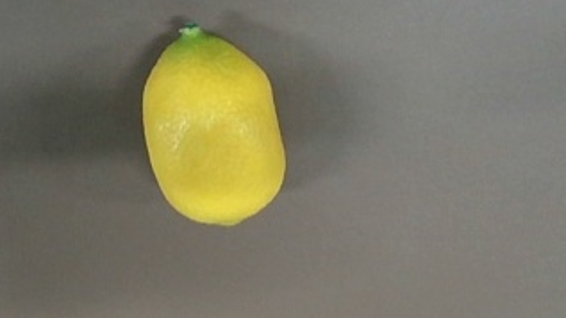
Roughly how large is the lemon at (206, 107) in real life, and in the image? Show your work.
Physical size: about 9.0 cm
Opposite edges: (189, 24), (231, 223)
Size in pixels = sqrt((231 - 189)^2 + (223 - 24)^2) = 203 px
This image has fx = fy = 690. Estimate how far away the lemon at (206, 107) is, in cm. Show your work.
Depth = focal length * physical size / size in pixels = 690 * 9.0 / 203 = 30.6 cm
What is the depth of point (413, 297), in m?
0.385
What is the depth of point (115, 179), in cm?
35.7
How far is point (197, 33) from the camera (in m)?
0.306
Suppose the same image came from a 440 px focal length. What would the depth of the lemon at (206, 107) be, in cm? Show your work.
Depth = focal length * physical size / size in pixels = 440 * 9.0 / 203 = 19.5 cm
